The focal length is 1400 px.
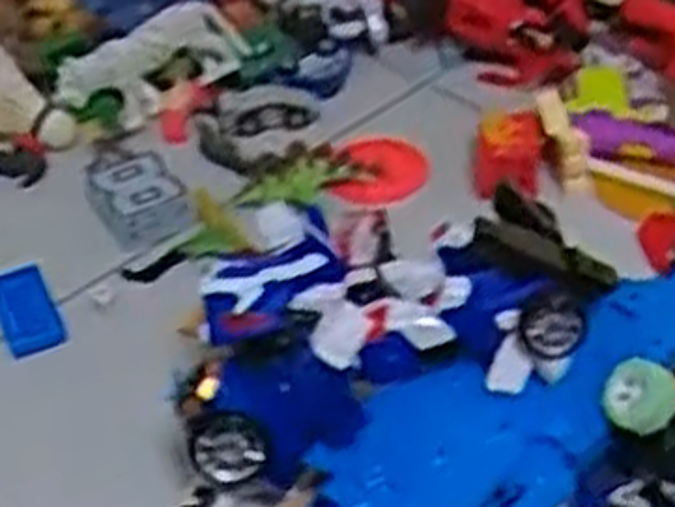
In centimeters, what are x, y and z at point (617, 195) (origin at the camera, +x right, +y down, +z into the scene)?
(17.9, -3.7, 88.7)

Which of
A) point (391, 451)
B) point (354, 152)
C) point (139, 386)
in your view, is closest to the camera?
point (391, 451)

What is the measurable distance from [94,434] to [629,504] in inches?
12.16

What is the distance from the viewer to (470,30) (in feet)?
3.25

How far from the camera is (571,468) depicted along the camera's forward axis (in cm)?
63.5

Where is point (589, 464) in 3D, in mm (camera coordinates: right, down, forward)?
(115, 97, 637)

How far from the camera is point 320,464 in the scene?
25.92 inches

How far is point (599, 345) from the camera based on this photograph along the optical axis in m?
0.65

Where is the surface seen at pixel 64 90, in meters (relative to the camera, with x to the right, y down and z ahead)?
(-0.179, -0.107, 0.946)

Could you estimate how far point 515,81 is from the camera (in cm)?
101.7

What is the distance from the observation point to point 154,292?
852 mm

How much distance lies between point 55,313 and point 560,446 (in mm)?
333

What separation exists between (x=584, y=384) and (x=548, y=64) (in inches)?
16.52

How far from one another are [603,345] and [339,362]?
12.4cm

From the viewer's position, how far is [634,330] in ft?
2.19

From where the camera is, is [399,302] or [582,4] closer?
[399,302]

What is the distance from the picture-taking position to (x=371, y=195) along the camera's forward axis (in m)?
0.88

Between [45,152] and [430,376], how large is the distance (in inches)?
16.15

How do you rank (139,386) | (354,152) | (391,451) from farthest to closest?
(354,152)
(139,386)
(391,451)

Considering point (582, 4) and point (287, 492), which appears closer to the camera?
point (287, 492)

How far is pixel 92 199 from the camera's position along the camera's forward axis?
0.92 metres

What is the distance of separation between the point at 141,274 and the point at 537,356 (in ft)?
0.98

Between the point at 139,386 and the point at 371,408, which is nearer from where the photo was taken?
the point at 371,408
